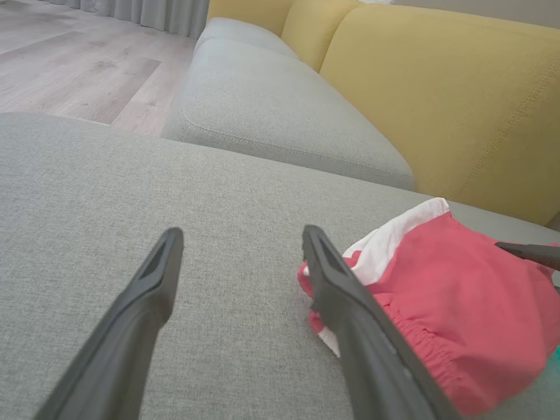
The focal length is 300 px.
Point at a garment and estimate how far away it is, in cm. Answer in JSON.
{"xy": [471, 301], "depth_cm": 21.1}
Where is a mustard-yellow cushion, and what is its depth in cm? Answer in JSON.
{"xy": [316, 14], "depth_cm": 169.0}
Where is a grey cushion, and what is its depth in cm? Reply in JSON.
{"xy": [7, 219], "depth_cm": 22.3}
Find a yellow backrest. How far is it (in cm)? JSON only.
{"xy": [498, 98], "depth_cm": 56.1}
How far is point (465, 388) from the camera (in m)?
0.147
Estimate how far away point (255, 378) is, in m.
0.175
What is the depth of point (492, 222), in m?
0.458
